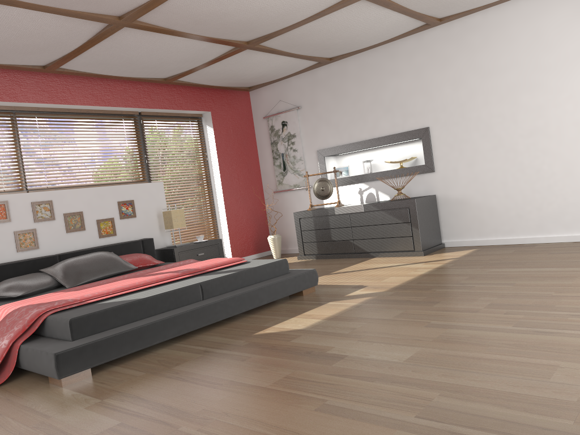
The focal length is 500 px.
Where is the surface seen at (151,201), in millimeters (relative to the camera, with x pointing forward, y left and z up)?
(5880, 1621, 182)

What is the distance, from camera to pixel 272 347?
277 cm

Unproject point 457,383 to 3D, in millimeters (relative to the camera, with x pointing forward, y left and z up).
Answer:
(1949, -652, -645)

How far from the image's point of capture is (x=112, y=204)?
551cm

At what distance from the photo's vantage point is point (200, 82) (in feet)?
20.5

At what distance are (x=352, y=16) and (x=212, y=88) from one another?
2.57m

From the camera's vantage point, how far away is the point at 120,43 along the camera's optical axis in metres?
4.44

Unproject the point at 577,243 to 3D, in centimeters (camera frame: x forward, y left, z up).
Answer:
(473, -271, -24)

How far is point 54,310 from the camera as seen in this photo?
3018mm

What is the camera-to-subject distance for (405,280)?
13.5 ft

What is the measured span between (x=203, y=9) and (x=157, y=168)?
9.14ft

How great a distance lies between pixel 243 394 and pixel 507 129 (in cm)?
416

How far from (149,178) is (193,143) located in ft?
3.01

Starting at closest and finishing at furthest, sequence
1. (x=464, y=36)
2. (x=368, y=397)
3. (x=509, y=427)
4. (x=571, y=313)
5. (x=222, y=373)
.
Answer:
1. (x=509, y=427)
2. (x=368, y=397)
3. (x=222, y=373)
4. (x=571, y=313)
5. (x=464, y=36)

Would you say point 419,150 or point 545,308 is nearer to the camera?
point 545,308

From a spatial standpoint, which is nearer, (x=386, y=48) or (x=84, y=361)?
(x=84, y=361)

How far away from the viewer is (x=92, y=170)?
223 inches

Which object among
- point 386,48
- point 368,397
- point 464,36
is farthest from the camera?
point 386,48

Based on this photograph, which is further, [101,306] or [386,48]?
[386,48]

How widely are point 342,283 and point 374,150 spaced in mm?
2585

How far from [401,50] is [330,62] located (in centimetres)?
87

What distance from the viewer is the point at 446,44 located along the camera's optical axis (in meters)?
5.41

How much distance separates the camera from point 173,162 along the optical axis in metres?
6.56
